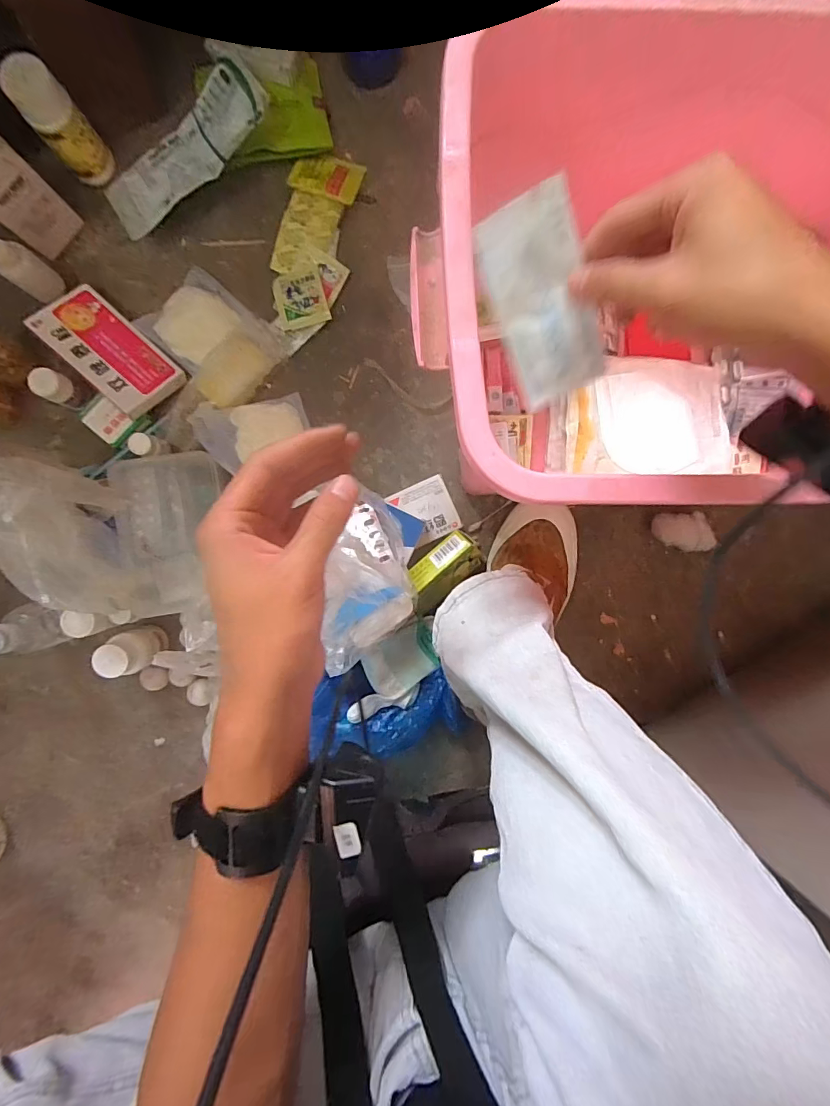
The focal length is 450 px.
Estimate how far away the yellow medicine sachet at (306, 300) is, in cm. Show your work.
Opposite edges: (290, 273), (304, 330)
Physical span ≈ 6.9 cm
Span in the image = √((304 - 290)² + (330 - 273)²) = 59 px
Distance = focal length × physical span / span in the image = 450 × 6.9 / 59 = 52.6 cm
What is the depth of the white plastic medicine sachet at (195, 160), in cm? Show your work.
Opposite edges: (253, 75), (122, 227)
Physical span ≈ 22.0 cm
Span in the image = √((253 - 122)² + (227 - 75)²) = 201 px
Distance = focal length × physical span / span in the image = 450 × 22.0 / 201 = 49.3 cm
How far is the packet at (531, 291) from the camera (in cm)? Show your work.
Opposite edges: (515, 198), (561, 399)
Physical span ≈ 12.7 cm
Span in the image = √((561 - 515)² + (399 - 198)²) = 206 px
Distance = focal length × physical span / span in the image = 450 × 12.7 / 206 = 27.7 cm
